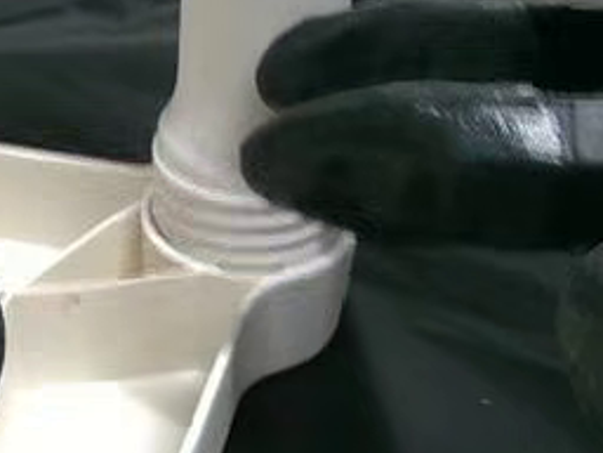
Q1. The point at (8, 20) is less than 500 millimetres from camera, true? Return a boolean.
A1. true

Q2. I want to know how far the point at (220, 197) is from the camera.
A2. The camera is 21.3 centimetres from the point at (220, 197).

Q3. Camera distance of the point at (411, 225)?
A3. 16.7 centimetres or so.

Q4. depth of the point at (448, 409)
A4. Roughly 24.4 centimetres.

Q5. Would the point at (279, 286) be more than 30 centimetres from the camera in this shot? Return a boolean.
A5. false

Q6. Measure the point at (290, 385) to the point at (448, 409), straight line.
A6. Estimated: 4.0 centimetres.

